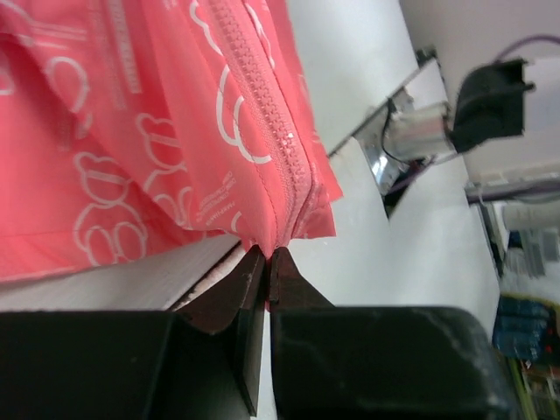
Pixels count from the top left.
### Point to the zipper, then give the depth in inches. Format: JSON
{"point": [263, 115], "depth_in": 5.3}

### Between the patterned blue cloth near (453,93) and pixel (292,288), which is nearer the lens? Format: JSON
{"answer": null}

